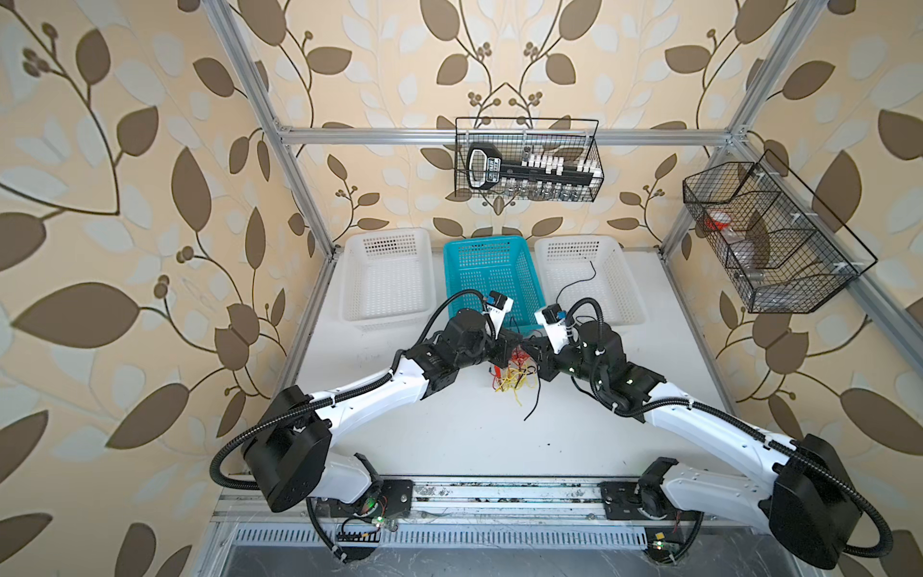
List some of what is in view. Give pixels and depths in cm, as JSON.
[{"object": "black cable", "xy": [590, 279], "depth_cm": 112.3}]
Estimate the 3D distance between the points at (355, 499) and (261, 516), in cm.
27.5
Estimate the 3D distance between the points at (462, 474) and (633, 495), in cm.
36.7
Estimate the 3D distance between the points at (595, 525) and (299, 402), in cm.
64.6
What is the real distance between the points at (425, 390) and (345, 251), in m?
0.667
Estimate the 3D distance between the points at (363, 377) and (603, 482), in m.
0.591
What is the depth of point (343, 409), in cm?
46.5
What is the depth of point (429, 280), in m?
1.021
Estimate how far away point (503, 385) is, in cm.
82.0
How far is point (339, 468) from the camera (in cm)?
55.2
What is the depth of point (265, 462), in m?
0.438
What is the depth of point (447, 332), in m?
0.620
